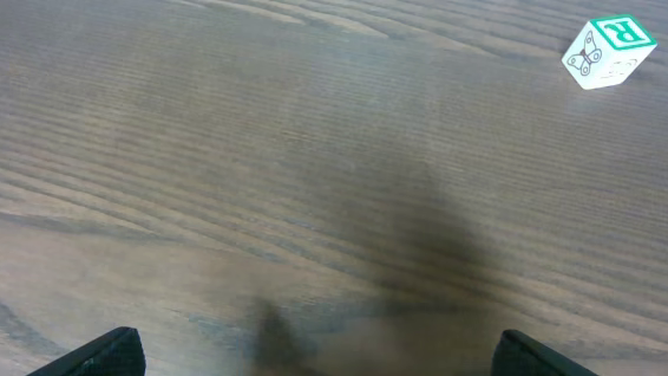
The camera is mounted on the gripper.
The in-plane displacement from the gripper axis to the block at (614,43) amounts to 177 mm to the right and 64 mm up.
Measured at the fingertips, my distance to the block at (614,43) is 256 mm.
